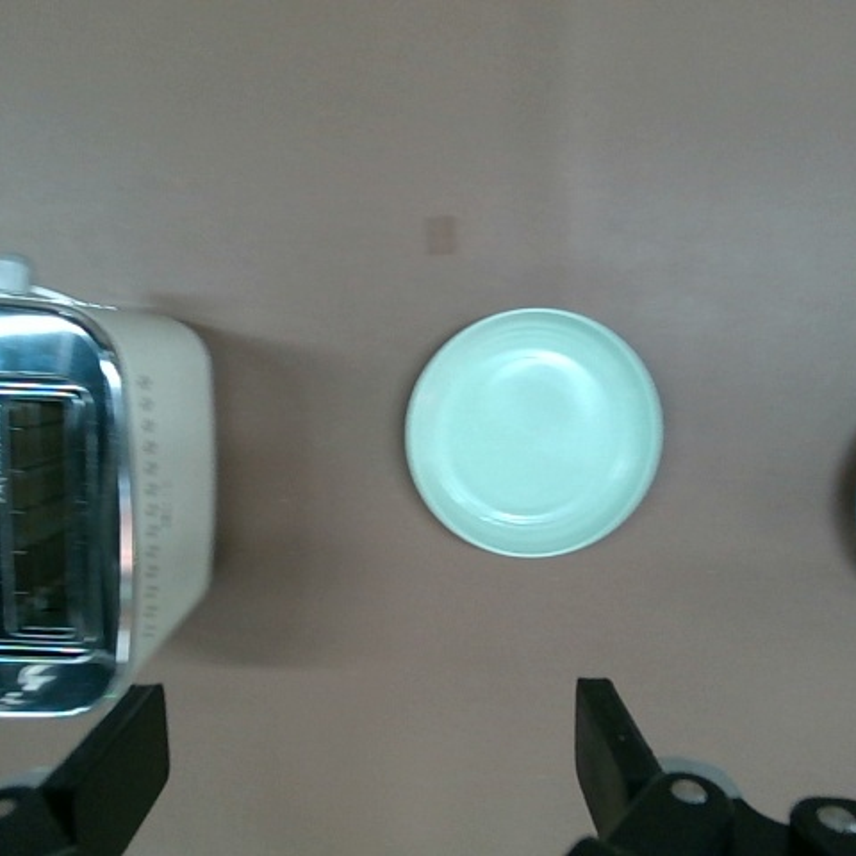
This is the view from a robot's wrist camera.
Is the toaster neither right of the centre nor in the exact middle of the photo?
Yes.
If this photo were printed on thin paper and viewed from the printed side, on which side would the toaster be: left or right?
Left.
